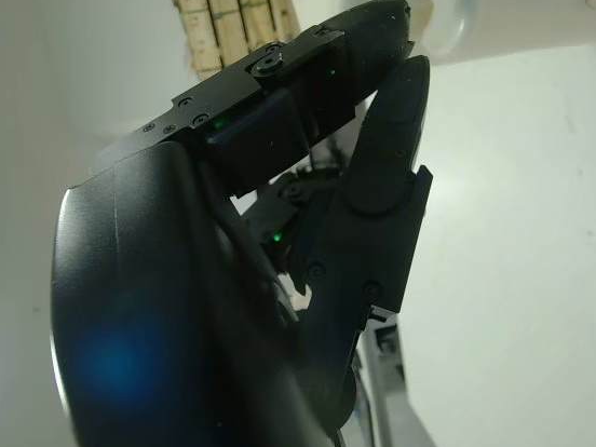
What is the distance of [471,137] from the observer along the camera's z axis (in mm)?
311

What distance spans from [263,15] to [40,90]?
1821 mm

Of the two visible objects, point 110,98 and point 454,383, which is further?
point 110,98

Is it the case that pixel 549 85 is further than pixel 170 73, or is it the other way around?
pixel 170 73

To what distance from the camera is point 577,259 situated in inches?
9.01

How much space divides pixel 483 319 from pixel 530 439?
0.126 m

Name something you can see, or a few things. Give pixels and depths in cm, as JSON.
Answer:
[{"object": "lever", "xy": [455, 15], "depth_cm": 11.0}]

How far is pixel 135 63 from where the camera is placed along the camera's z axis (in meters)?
2.596

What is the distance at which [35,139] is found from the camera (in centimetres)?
246.1

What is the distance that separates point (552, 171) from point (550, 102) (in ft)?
0.160

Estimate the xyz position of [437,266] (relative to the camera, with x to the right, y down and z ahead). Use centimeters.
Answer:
(19.2, 5.9, 43.9)

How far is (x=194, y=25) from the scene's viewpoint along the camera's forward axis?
8.105 feet

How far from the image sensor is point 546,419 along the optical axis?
0.293 m

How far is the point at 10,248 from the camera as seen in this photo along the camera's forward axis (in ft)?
7.648

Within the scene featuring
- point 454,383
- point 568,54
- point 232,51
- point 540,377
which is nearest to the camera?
point 568,54

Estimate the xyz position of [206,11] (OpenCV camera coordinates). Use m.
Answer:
(-0.687, -1.598, 2.435)

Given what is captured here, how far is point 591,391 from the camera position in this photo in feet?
0.784

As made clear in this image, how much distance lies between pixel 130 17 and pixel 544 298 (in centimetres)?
318.4
